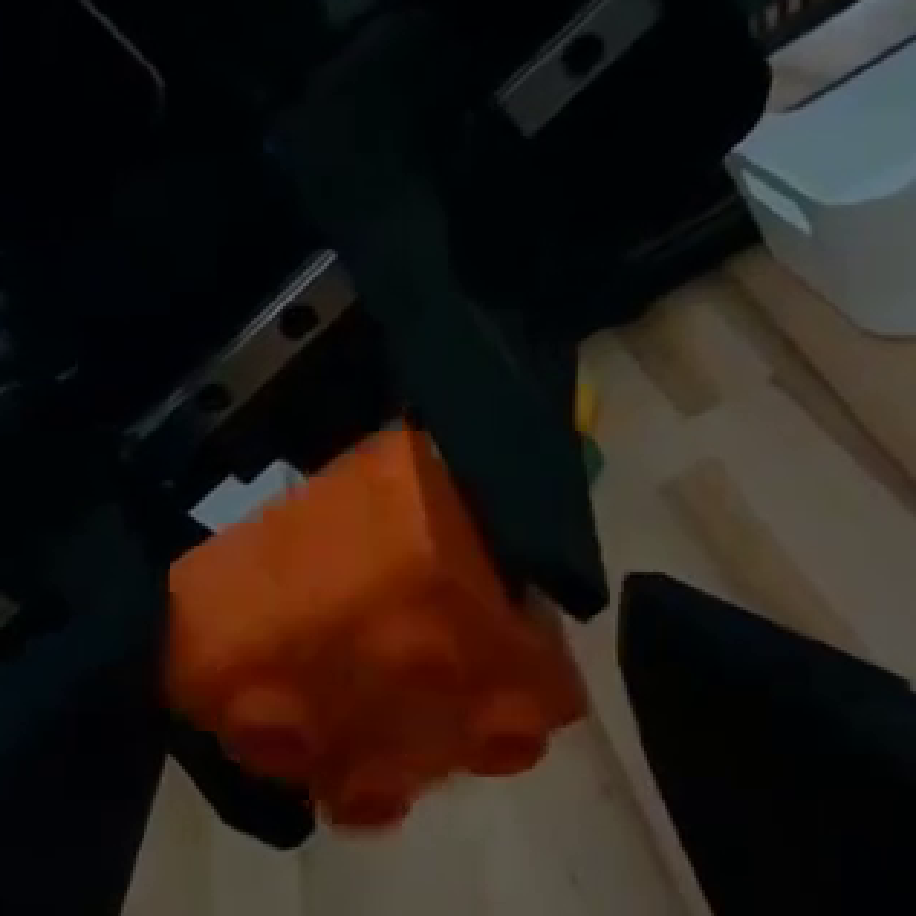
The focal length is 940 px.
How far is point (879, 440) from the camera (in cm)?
38.1
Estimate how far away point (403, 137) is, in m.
0.128
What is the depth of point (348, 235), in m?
0.127
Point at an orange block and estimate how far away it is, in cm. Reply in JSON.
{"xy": [371, 674], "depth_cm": 8.8}
